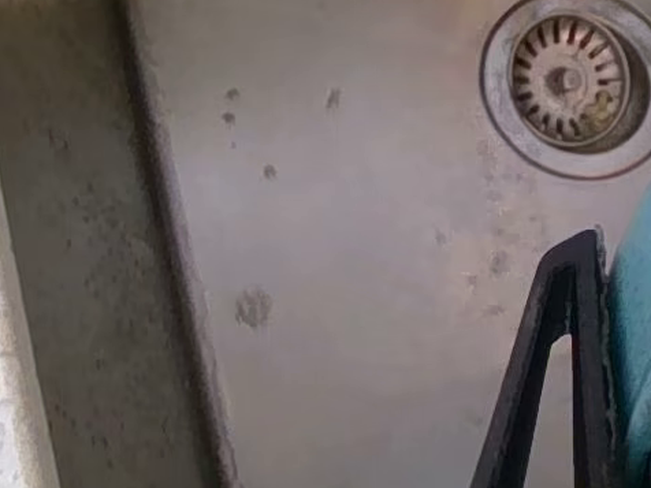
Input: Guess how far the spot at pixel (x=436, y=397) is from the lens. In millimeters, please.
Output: 451 millimeters
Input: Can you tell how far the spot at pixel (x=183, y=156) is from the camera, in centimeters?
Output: 47.1 centimeters
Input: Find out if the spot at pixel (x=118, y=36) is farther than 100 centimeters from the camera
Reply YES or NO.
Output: NO
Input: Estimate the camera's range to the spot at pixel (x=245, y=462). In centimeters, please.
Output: 43.3 centimeters
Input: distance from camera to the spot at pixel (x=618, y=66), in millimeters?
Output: 476 millimeters
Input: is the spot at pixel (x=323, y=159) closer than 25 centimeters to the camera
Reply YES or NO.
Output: NO
